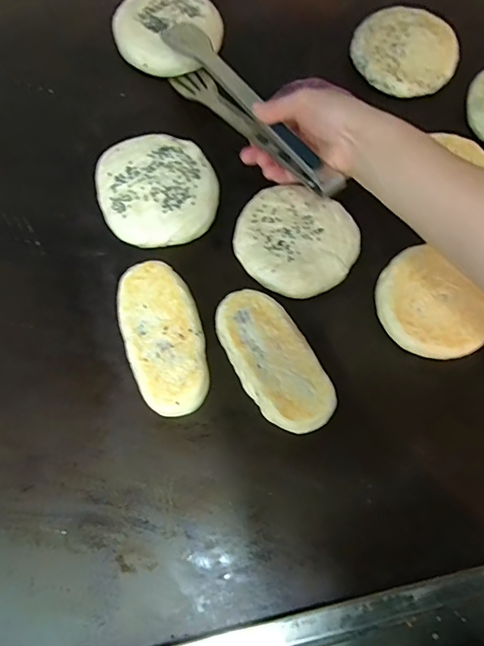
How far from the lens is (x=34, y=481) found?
15.74 inches

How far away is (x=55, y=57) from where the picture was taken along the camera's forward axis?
57.5 cm

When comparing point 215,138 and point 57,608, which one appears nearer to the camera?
point 57,608

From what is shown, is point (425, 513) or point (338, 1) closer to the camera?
point (425, 513)

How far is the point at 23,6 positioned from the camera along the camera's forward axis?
0.595 m

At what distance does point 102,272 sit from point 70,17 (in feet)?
1.085

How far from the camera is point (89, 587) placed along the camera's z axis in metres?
0.370

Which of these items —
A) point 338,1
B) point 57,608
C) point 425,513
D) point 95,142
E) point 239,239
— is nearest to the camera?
point 57,608

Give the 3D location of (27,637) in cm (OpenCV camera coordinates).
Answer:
(-17.5, 25.7, 35.6)

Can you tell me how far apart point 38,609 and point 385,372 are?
0.369m

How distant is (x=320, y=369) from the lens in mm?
425

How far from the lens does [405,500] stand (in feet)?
1.333

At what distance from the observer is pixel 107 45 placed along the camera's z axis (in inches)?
23.08

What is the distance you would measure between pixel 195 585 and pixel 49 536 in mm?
132

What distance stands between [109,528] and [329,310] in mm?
287

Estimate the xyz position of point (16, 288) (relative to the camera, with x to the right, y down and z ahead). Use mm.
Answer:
(-222, -31, 472)

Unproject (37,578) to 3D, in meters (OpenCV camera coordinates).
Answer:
(-0.171, 0.214, 0.371)

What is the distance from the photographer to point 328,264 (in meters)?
0.466

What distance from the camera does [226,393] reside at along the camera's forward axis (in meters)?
0.430

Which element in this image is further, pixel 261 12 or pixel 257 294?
pixel 261 12

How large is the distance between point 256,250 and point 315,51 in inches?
12.94

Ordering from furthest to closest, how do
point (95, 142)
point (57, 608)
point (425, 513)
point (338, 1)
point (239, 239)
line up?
point (338, 1) > point (95, 142) > point (239, 239) > point (425, 513) > point (57, 608)

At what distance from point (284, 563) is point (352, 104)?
393 millimetres
